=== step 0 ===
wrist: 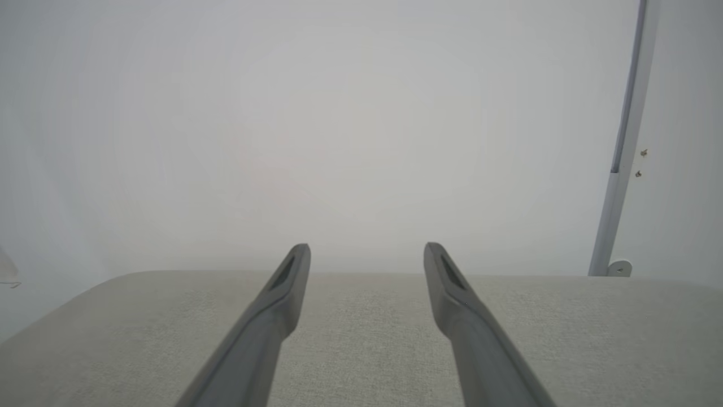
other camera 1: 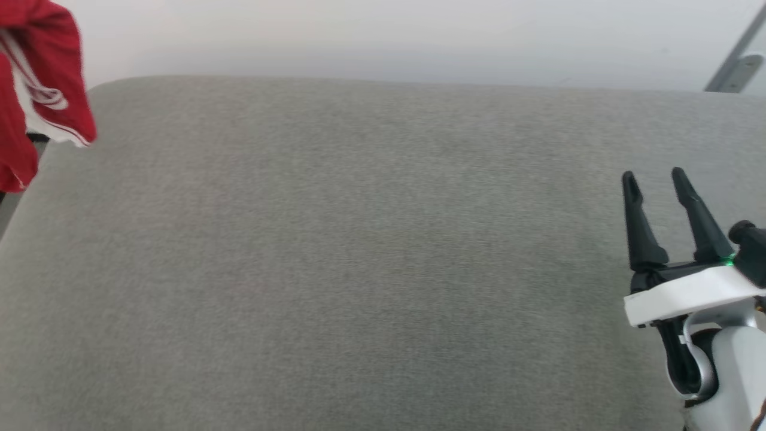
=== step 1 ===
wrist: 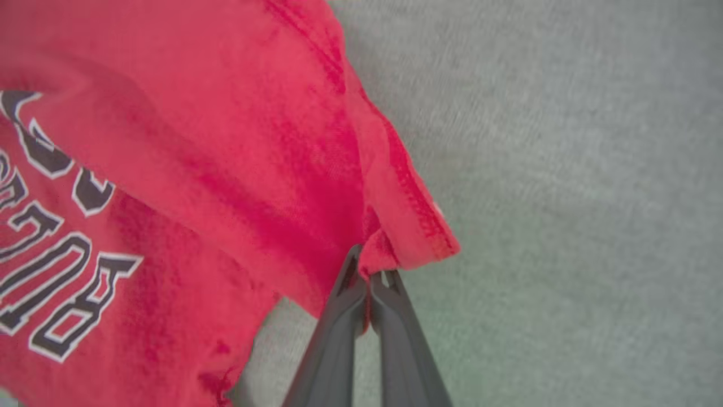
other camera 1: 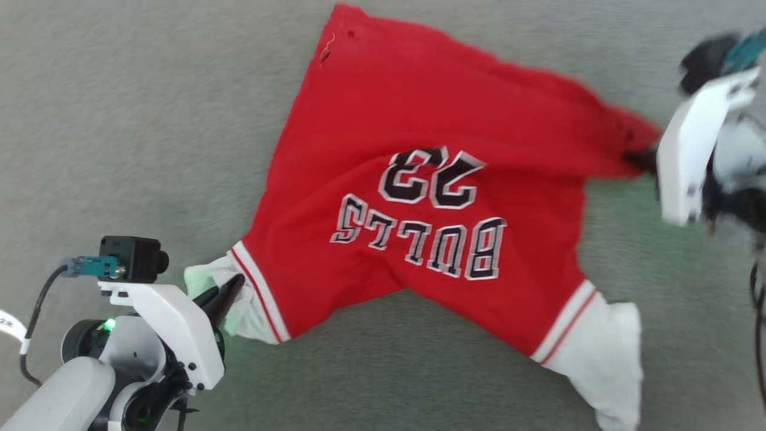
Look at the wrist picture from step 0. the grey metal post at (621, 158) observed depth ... 479 millimeters
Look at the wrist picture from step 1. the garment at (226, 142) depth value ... 127 millimeters
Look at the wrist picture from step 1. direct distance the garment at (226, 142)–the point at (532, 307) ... 161 millimeters
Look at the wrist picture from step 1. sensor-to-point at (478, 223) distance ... 133 millimeters
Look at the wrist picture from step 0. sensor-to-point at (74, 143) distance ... 651 millimeters
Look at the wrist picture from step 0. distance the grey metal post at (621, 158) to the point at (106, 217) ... 1169 millimeters
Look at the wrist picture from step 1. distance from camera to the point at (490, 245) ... 132 millimeters
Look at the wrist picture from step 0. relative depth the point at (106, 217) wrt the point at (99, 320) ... 300 millimeters
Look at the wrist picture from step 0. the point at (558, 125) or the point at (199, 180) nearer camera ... The point at (558, 125)
